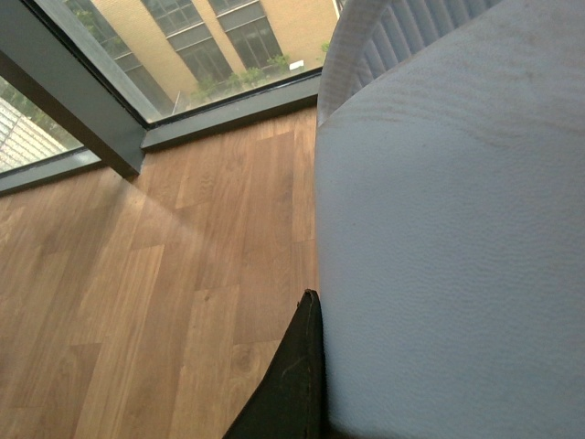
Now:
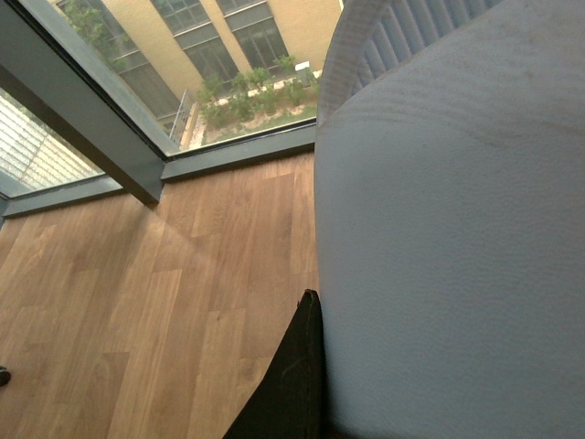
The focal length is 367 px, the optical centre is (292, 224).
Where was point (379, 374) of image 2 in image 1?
on the gripper
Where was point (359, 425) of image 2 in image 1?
on the gripper
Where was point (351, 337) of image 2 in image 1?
on the gripper
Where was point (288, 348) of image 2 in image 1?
on the gripper
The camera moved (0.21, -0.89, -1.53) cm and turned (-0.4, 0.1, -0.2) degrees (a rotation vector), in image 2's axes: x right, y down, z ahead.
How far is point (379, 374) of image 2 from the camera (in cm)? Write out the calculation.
In image 1: it moves with the camera, so can't triangulate
Depth by eye ≈ 6.8 cm
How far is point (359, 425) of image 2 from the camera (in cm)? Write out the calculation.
In image 1: it moves with the camera, so can't triangulate
Depth by eye ≈ 6.7 cm
